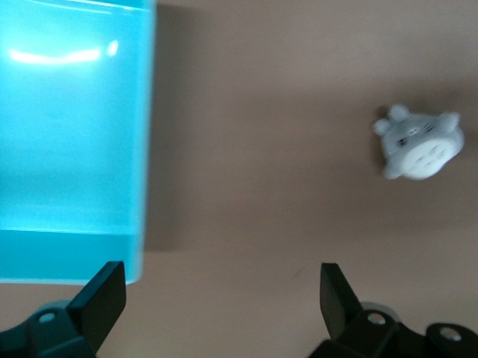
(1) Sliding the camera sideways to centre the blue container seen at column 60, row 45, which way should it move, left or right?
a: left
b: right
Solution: a
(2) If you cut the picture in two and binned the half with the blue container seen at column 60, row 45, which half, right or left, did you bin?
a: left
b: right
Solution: a
